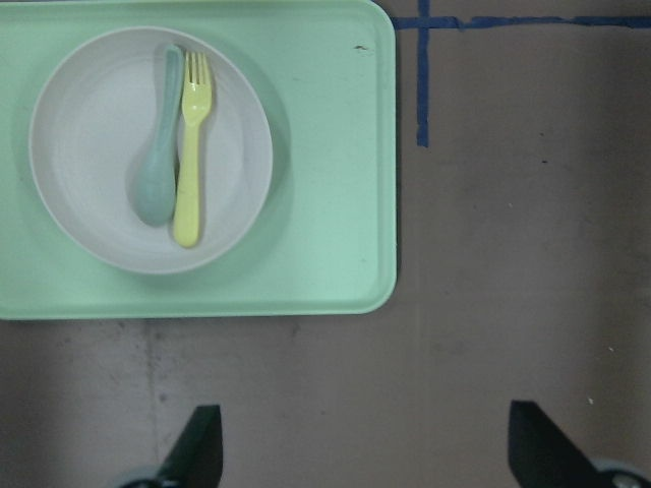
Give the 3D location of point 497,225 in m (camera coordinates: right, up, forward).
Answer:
(0.153, 0.018, 0.423)

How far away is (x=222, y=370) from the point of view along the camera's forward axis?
43.1 centimetres

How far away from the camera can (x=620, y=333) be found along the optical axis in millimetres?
437

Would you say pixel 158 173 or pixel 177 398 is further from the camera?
pixel 177 398

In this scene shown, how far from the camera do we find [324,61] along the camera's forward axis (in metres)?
0.405

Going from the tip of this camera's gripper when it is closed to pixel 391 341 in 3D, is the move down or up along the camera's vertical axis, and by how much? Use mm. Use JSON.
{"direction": "down", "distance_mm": 30}

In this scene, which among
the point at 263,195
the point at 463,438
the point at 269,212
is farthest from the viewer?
the point at 463,438

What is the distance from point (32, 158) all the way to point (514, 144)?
40.6 centimetres

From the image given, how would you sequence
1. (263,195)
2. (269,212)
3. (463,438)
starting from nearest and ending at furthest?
(263,195) < (269,212) < (463,438)

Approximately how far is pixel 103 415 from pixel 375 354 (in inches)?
10.09

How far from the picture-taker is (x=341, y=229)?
1.382 feet

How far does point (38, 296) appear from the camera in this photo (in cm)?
41.9

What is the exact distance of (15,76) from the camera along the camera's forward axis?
15.67 inches

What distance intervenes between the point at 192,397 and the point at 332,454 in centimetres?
14.1

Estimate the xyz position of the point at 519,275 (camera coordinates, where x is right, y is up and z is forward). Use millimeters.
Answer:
(175, -27, 429)

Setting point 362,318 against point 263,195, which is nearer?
point 263,195

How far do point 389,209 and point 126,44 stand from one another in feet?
0.843

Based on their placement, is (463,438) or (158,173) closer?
(158,173)

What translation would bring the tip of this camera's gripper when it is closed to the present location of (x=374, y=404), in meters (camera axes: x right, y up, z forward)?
(0.032, -0.090, 0.278)

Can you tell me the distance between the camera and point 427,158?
1.370 ft

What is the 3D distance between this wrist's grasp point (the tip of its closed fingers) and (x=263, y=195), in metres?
0.258

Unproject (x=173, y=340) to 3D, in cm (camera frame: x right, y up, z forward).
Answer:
(-13.9, -8.5, 42.7)

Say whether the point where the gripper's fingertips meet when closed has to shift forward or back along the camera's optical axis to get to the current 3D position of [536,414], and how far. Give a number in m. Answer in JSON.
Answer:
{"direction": "back", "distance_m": 0.028}

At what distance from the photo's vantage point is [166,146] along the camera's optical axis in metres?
0.400

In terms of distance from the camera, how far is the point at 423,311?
0.430 metres

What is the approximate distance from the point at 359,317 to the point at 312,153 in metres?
0.154

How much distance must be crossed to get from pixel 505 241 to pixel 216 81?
0.289 metres
